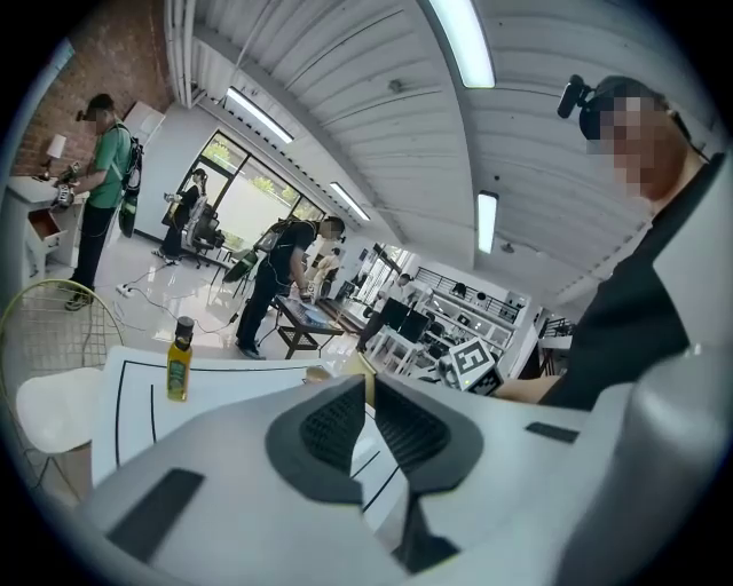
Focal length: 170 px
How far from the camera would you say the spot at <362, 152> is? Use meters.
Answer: 2.1
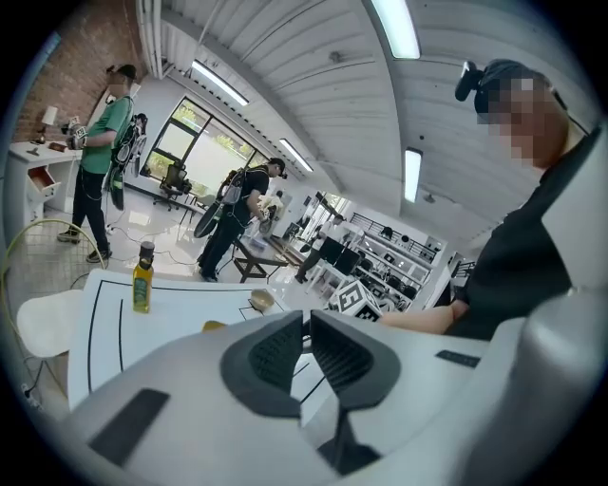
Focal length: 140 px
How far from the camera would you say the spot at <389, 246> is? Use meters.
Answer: 3.1
